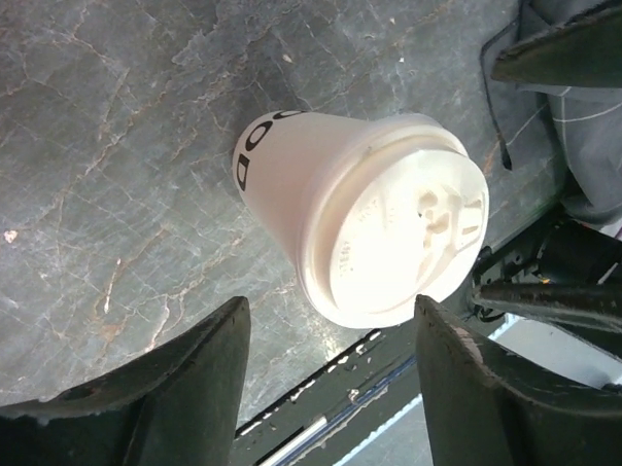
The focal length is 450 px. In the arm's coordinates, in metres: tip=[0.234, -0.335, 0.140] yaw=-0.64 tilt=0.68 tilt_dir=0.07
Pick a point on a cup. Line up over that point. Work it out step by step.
Cup: pixel (363, 190)
Spot straight below the gripper: (305, 282)
Gap right in the image ≈ 0.019 m
Gap up in the image ≈ 0.033 m
Image right, in the arm's axes = (cos(yaw), sin(yaw)) = (cos(-0.64), sin(-0.64)) = (0.802, -0.597)
Image up, in the arm's axes = (-sin(yaw), cos(yaw)) = (0.597, 0.802)
Move = gap right × image right + gap up × image up = 0.019 × (0.802, -0.597) + 0.033 × (0.597, 0.802) = (0.035, 0.015) m
Target = tip + move = (0.234, -0.335) + (0.035, 0.015) = (0.269, -0.320) m
Distance to move = √(0.035² + 0.015²) = 0.038 m
Already lined up (within 0.02 m)? 0.038 ≥ 0.02, so no
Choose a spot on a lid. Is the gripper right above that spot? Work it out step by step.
Lid: pixel (414, 221)
Spot straight below the gripper: (305, 282)
Gap right in the image ≈ 0.045 m
Gap up in the image ≈ 0.015 m
Image right, in the arm's axes = (cos(yaw), sin(yaw)) = (cos(-0.64), sin(-0.64)) = (0.802, -0.597)
Image up, in the arm's axes = (-sin(yaw), cos(yaw)) = (0.597, 0.802)
Move = gap right × image right + gap up × image up = 0.045 × (0.802, -0.597) + 0.015 × (0.597, 0.802) = (0.045, -0.015) m
Target = tip + move = (0.234, -0.335) + (0.045, -0.015) = (0.279, -0.350) m
Distance to move = √(0.045² + (-0.015)²) = 0.047 m
Lined up (within 0.02 m)? 0.047 ≥ 0.02, so no
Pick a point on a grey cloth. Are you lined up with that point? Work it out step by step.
Grey cloth: pixel (618, 126)
Spot straight below the gripper: (305, 282)
Gap right in the image ≈ 0.306 m
Gap up in the image ≈ 0.014 m
Image right, in the arm's axes = (cos(yaw), sin(yaw)) = (cos(-0.64), sin(-0.64)) = (0.802, -0.597)
Image up, in the arm's axes = (-sin(yaw), cos(yaw)) = (0.597, 0.802)
Move = gap right × image right + gap up × image up = 0.306 × (0.802, -0.597) + 0.014 × (0.597, 0.802) = (0.254, -0.171) m
Target = tip + move = (0.234, -0.335) + (0.254, -0.171) = (0.488, -0.506) m
Distance to move = √(0.254² + (-0.171)²) = 0.306 m
Lined up (within 0.02 m)? 0.306 ≥ 0.02, so no
